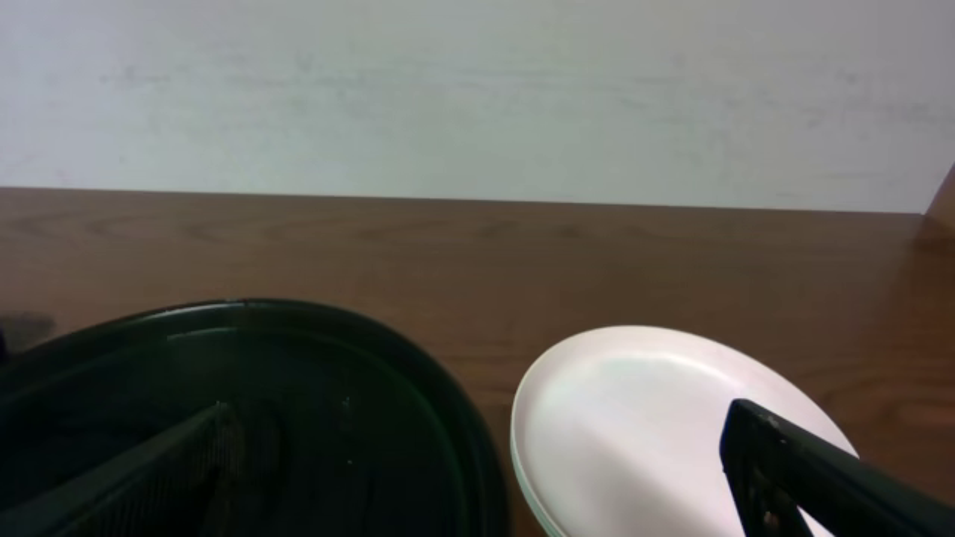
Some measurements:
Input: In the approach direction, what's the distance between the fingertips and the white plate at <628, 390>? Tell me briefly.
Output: Close to 19.2cm.
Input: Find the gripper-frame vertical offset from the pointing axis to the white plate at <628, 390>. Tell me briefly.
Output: Move the gripper 14.1cm down.
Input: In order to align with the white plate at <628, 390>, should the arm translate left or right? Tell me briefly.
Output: The answer is right.
